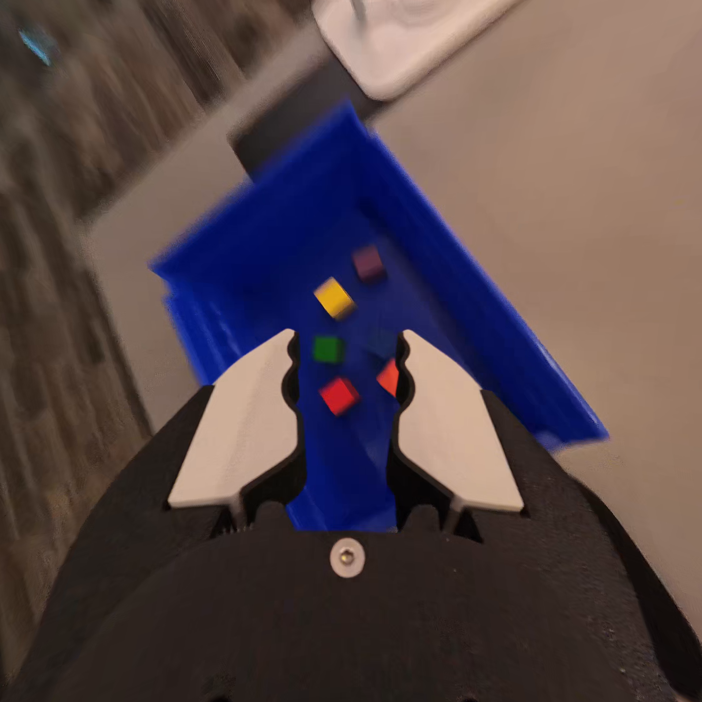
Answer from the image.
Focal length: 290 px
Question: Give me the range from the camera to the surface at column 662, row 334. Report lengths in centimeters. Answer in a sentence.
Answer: The camera is separated from the surface at column 662, row 334 by 23.3 centimeters.

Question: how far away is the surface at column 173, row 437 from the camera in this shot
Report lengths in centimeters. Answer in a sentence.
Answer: From the viewpoint of this photo, the surface at column 173, row 437 is 7.5 centimeters away.

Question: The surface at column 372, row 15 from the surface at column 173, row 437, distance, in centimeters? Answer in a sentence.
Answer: The surface at column 372, row 15 and the surface at column 173, row 437 are 48.1 centimeters apart.

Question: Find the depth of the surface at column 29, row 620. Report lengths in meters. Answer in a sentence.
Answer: The z-distance from the camera to the surface at column 29, row 620 is 1.422 meters.

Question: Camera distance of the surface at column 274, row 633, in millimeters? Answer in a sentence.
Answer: The distance from the camera to the surface at column 274, row 633 is 41 millimeters.

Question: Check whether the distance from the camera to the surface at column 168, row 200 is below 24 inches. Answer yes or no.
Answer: Yes

